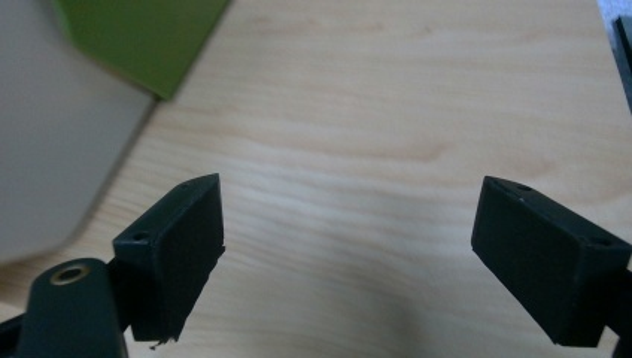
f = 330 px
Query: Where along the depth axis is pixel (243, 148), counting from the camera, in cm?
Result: approx. 18.3 cm
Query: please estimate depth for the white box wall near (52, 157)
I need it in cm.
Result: approx. 14.5 cm
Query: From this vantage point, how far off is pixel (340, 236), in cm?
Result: approx. 15.1 cm
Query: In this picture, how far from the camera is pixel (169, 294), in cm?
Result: approx. 6.4 cm
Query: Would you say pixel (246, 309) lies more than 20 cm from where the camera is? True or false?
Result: false
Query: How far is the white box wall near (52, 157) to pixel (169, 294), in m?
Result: approx. 0.125 m
